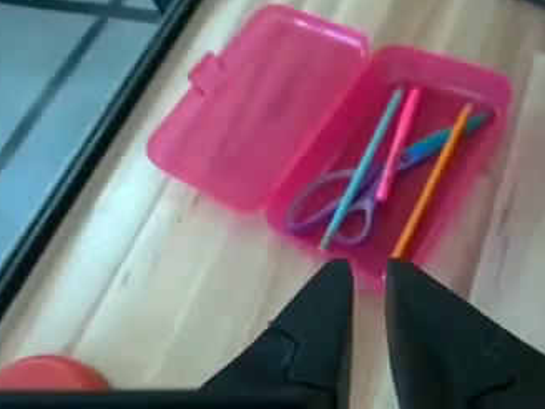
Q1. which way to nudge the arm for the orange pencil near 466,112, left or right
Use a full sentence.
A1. In the photo, the orange pencil near 466,112 is found to the right of the gripper.

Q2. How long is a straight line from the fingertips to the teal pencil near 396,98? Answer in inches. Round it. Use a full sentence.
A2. The distance separating the teal pencil near 396,98 from the fingertips is 17 in.

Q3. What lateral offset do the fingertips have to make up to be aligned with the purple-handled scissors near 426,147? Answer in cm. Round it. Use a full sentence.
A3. Laterally, the purple-handled scissors near 426,147 lies away from the gripper tips by 8 cm right.

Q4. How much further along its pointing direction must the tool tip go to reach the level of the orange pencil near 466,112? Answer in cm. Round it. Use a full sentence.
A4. Looking down the gripper's axis, the fingertips are behind the orange pencil near 466,112 by 39 cm.

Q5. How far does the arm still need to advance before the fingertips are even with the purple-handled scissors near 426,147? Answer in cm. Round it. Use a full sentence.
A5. The gripper's remaining advance to be level with the purple-handled scissors near 426,147 is 37 cm.

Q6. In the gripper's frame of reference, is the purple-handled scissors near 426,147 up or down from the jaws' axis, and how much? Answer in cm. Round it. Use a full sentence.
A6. The up/down move of the end effector in its own frame that lines it up with the purple-handled scissors near 426,147 is 7 cm down.

